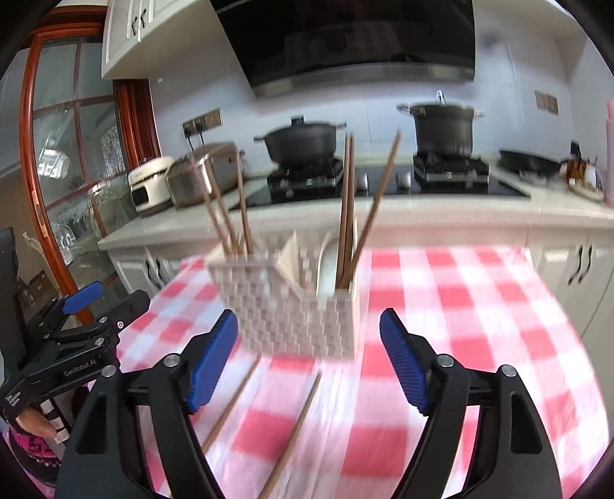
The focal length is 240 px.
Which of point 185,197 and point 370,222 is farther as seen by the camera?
point 185,197

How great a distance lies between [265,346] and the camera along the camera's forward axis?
0.280 meters

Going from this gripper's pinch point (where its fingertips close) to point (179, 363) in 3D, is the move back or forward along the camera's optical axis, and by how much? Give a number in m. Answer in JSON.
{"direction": "back", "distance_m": 0.056}

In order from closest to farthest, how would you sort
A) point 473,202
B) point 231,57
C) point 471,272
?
point 471,272, point 473,202, point 231,57

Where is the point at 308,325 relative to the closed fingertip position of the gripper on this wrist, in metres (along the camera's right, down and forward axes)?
(-0.001, 0.037, 0.109)

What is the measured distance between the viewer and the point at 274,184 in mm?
697

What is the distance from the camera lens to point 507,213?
0.353 m

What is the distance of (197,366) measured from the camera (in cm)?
7.5

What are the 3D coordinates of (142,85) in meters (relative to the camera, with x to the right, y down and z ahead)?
(-1.002, -1.018, 0.885)

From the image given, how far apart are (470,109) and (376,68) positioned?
1.299 feet

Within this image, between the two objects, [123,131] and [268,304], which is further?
[123,131]

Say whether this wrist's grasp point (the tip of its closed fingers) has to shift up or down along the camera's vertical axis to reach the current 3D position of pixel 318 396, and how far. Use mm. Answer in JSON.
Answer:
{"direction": "down", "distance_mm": 118}

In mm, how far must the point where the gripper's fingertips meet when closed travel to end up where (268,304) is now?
114

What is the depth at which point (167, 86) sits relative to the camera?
91.5 centimetres

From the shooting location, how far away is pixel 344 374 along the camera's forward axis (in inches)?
9.69

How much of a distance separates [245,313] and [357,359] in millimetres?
143

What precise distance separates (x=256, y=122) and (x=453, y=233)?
949 mm

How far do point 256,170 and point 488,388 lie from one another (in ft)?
3.808

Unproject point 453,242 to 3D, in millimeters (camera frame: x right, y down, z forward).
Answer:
(303, -26, 428)

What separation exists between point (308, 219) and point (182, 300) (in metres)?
0.314

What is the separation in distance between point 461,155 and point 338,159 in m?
0.395

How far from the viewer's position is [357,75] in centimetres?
69.3

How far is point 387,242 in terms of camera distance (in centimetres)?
47.1

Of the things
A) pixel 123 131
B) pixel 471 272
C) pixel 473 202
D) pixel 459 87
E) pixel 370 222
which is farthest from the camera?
pixel 123 131

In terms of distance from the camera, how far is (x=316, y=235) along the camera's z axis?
0.893ft

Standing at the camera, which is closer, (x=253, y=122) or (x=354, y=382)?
(x=354, y=382)

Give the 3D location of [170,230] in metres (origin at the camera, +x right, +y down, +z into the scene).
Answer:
(-0.393, -0.068, 0.596)
